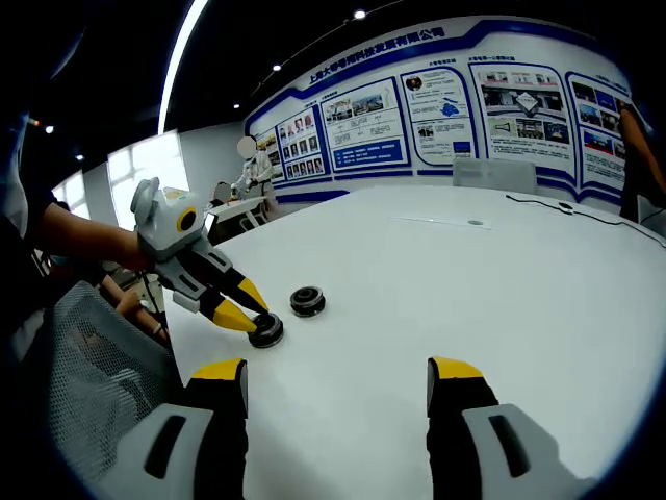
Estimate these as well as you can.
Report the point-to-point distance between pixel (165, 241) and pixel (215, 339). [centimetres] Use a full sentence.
The vector from pixel (165, 241) to pixel (215, 339) has a length of 14.0 centimeters.

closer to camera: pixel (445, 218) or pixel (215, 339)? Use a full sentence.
From the camera's viewpoint, the closer of pixel (445, 218) and pixel (215, 339) is pixel (215, 339).

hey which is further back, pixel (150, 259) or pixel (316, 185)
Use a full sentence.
Of pixel (150, 259) and pixel (316, 185), the one farther from the camera is pixel (316, 185).

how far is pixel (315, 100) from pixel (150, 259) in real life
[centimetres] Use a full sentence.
Measured in 3D, the distance from pixel (150, 259) to pixel (315, 100) is 315.1 centimeters.

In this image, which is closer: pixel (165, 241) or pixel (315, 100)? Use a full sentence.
Of pixel (165, 241) and pixel (315, 100), the one in front from the camera's view is pixel (165, 241).

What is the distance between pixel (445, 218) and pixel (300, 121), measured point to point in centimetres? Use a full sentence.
Pixel (300, 121) lies at a distance from pixel (445, 218) of about 311.5 centimeters.

